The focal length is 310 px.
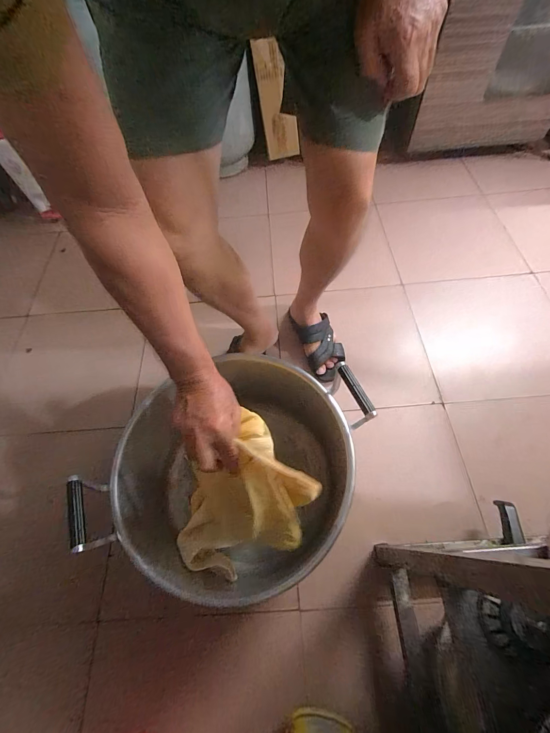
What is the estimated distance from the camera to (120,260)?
0.32 metres

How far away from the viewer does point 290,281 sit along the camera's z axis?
4.648 feet

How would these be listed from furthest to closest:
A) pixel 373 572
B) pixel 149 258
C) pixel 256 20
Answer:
pixel 373 572 → pixel 256 20 → pixel 149 258

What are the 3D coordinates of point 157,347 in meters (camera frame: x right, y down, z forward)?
(-0.150, -0.024, 0.401)

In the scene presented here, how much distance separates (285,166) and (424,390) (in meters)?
1.09

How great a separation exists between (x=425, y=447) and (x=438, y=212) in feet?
3.34

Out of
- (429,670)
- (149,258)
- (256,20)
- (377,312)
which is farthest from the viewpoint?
(377,312)

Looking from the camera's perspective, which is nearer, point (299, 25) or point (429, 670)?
point (299, 25)

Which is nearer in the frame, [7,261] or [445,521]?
[445,521]

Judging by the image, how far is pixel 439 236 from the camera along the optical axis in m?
1.26

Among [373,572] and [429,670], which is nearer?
[429,670]

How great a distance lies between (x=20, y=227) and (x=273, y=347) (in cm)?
118.6

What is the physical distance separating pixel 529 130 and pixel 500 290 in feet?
2.12

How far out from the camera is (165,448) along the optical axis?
2.419 feet

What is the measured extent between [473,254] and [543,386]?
1.896ft

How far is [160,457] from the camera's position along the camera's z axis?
0.72 meters

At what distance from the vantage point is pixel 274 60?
3.370ft

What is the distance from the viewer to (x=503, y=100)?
3.706 feet

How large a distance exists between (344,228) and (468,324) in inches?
29.60

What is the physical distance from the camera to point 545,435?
78.7cm

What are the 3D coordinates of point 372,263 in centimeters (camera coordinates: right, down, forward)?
(32.8, -34.6, 105.4)

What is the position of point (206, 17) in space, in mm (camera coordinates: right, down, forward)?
(-81, -412, 370)

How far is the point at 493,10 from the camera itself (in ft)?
2.94
